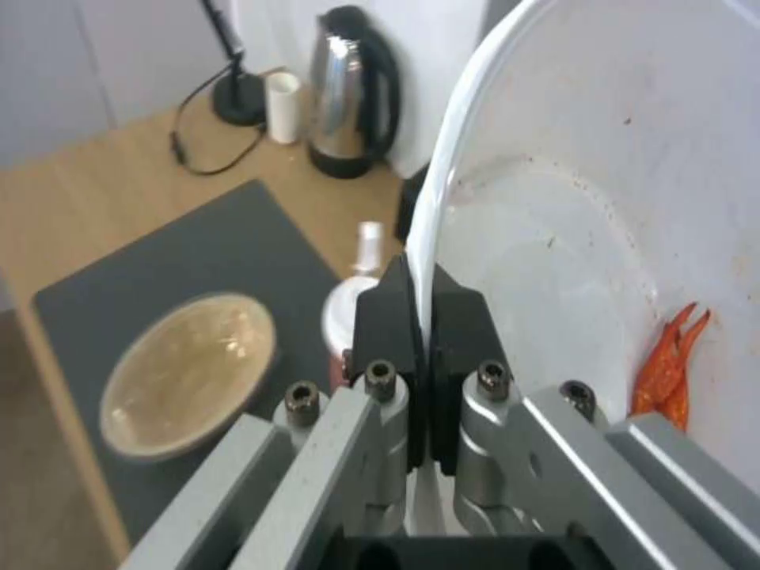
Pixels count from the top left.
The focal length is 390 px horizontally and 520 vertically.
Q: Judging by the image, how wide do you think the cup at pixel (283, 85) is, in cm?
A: 7.3 centimeters.
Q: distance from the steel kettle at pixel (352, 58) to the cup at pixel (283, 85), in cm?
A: 19.4 centimeters.
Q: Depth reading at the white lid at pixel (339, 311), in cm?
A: 41.8 centimeters.
